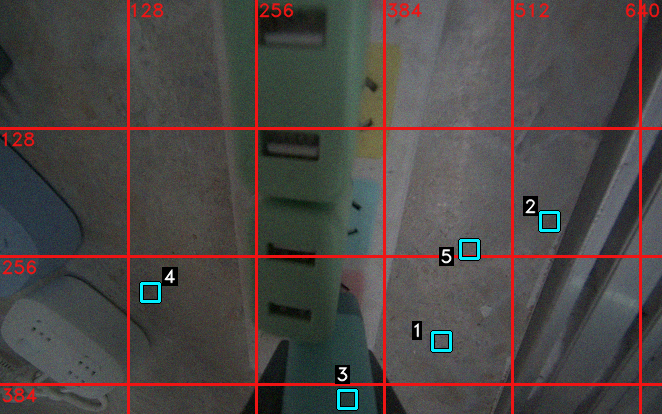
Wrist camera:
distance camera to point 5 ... 12.9cm
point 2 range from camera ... 11.6cm
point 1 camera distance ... 15.8cm
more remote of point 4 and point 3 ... point 4
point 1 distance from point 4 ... 22.5cm
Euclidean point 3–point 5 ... 10.6cm
